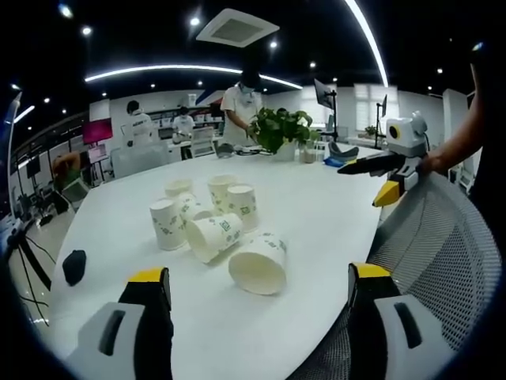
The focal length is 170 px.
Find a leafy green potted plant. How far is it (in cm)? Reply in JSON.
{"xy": [282, 128], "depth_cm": 80.2}
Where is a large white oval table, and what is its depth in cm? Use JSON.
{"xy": [316, 214], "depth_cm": 37.9}
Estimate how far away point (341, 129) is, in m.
3.91
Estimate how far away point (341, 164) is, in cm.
74.9
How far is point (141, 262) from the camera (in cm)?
23.3
